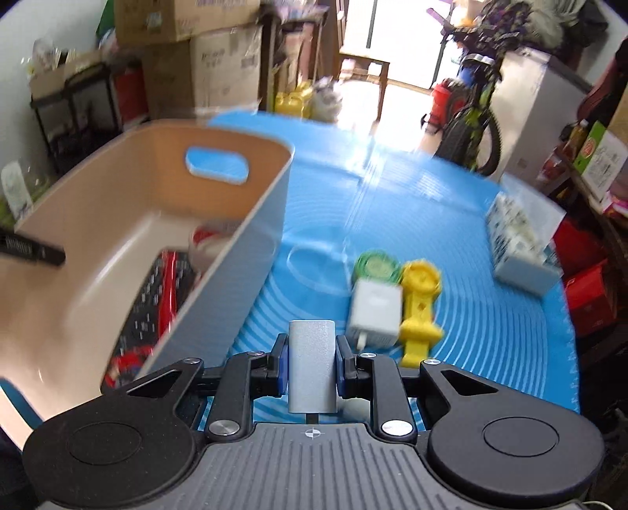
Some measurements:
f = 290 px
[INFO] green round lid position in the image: (376, 267)
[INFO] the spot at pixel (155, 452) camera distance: 4.5 cm.
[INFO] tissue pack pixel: (522, 243)
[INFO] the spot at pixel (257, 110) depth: 109.5 cm.
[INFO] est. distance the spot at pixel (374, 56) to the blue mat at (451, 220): 164.9 cm.
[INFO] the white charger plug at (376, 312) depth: 24.5 cm.
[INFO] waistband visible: No.
